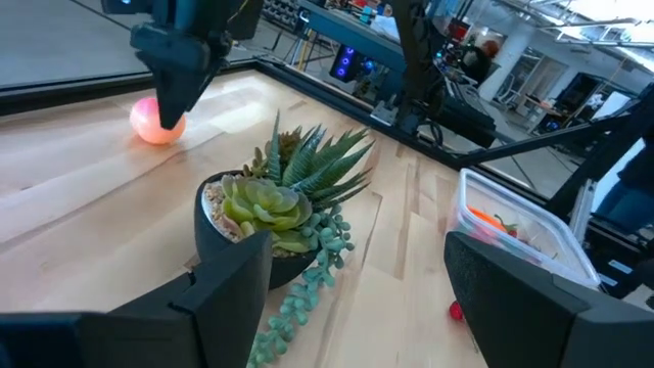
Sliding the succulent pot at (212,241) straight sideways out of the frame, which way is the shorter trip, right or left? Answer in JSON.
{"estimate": "left"}
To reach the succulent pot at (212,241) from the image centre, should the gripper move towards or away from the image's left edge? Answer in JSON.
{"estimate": "towards"}
